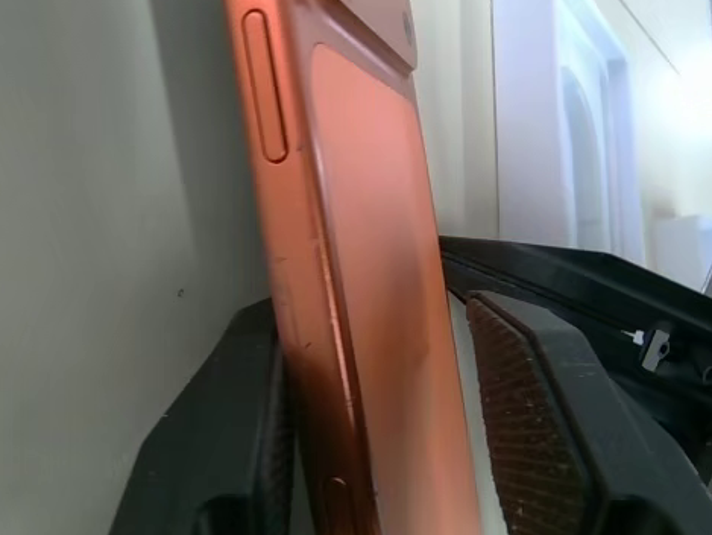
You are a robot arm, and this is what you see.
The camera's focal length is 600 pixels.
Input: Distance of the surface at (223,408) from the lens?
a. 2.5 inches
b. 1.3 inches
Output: a
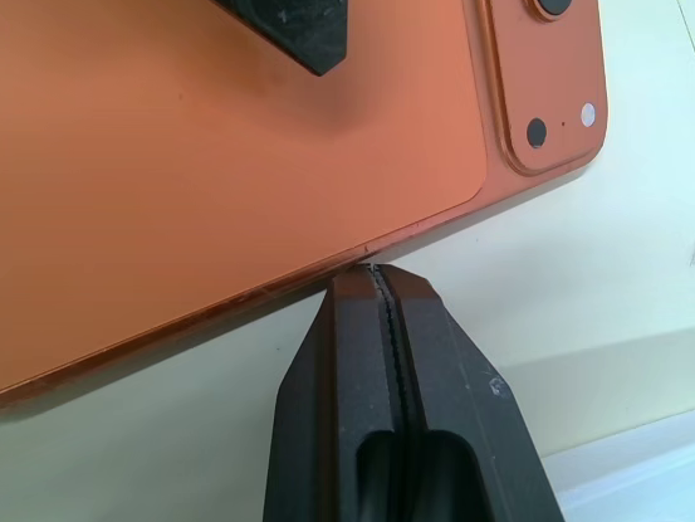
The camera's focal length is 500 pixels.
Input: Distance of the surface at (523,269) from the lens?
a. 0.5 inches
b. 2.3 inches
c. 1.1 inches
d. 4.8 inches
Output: d
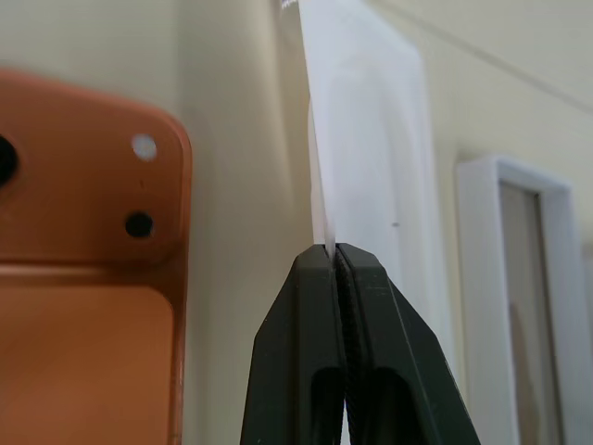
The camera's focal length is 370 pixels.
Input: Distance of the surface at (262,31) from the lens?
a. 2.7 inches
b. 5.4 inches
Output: b
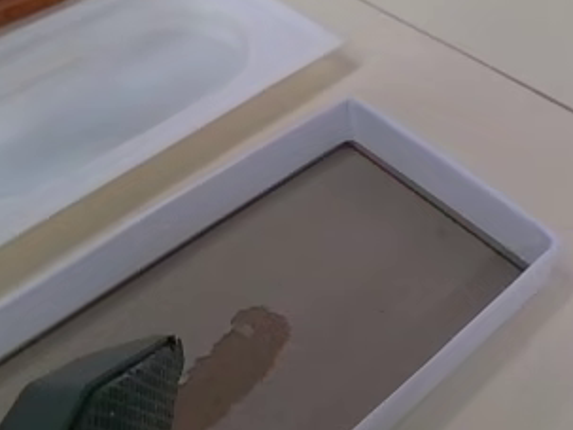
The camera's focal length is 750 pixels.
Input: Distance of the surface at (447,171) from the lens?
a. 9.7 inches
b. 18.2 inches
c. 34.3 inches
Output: a
